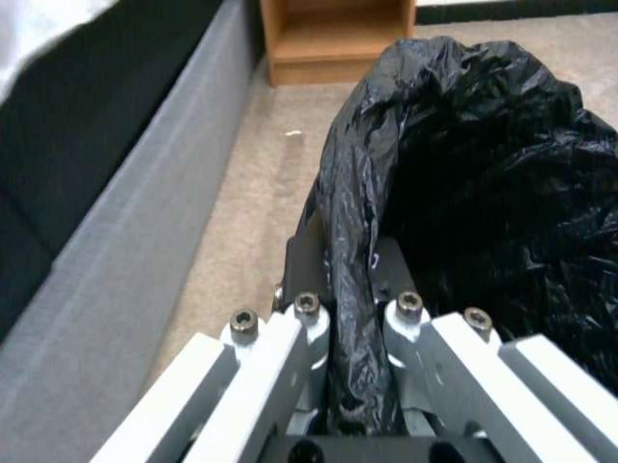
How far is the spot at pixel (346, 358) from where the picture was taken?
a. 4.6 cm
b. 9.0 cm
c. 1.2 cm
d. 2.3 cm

b

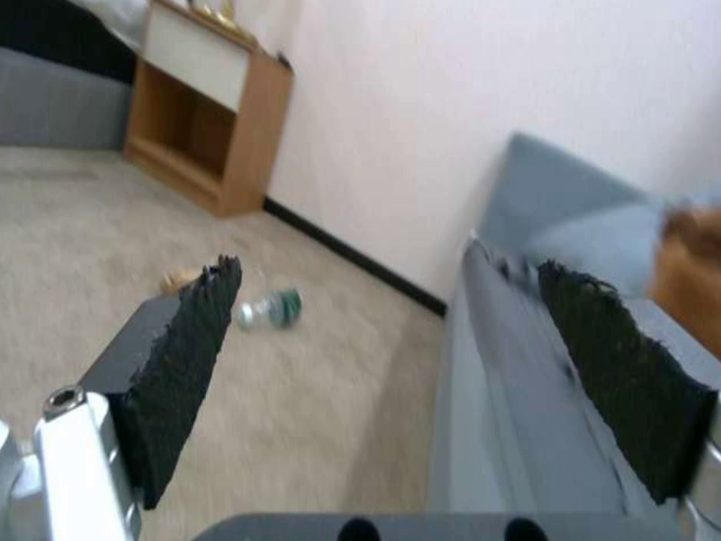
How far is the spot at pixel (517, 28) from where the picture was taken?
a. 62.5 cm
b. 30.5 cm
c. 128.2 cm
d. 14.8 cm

c

